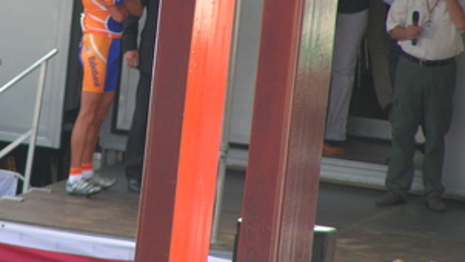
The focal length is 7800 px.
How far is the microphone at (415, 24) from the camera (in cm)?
5120.0
